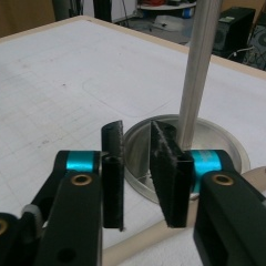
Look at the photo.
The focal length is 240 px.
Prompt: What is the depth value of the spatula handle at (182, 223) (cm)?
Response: ~8.1 cm.

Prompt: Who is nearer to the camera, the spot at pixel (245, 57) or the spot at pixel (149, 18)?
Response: The spot at pixel (245, 57).

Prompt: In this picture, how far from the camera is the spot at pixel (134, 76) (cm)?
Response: ~42.8 cm.

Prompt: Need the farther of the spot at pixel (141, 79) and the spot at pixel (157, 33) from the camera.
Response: The spot at pixel (157, 33).

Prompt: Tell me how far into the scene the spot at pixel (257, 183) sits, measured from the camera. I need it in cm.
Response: ~23.3 cm.

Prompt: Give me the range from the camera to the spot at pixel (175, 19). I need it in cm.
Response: ~258.0 cm.

